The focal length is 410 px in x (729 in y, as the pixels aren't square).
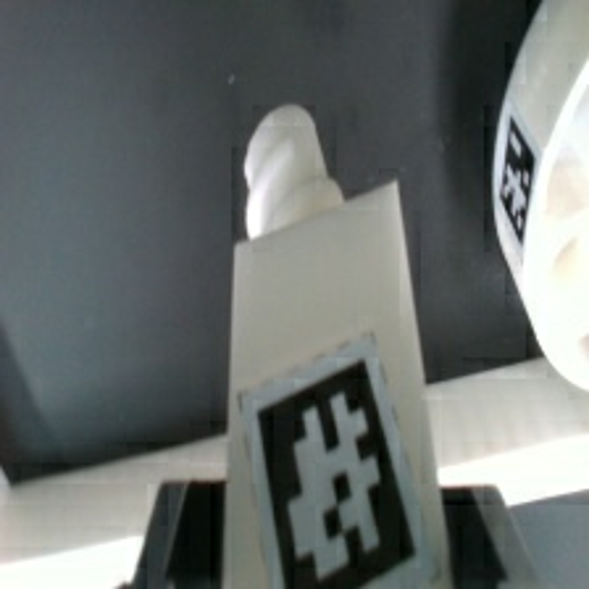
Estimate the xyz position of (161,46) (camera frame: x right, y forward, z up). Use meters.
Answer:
(-0.049, 0.150, 0.049)

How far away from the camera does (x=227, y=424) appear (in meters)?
0.214

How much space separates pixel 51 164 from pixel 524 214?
0.585 feet

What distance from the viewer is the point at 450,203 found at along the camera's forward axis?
174 mm

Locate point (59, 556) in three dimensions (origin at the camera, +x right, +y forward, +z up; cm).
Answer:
(-11.6, 20.2, -7.3)

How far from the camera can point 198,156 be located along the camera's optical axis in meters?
0.165

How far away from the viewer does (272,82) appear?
15.5 cm

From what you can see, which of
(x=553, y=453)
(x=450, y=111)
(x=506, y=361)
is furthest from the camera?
(x=506, y=361)

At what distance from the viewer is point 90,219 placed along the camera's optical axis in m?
0.173

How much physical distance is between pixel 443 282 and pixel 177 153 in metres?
0.119

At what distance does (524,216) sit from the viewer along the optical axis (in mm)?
146

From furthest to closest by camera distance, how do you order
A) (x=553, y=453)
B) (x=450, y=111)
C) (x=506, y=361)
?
(x=506, y=361), (x=553, y=453), (x=450, y=111)

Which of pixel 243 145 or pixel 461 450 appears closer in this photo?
pixel 243 145

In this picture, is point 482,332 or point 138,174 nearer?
point 138,174

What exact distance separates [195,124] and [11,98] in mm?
68

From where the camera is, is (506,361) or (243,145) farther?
(506,361)

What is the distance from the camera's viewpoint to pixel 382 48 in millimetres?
151

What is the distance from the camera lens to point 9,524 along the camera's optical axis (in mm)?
215

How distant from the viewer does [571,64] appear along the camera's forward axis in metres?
0.130

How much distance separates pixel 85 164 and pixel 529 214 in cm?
16.5

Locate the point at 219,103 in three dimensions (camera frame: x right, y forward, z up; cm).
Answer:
(-3.0, 15.8, 4.0)

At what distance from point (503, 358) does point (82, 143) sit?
0.636ft

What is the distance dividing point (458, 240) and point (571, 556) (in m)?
0.164
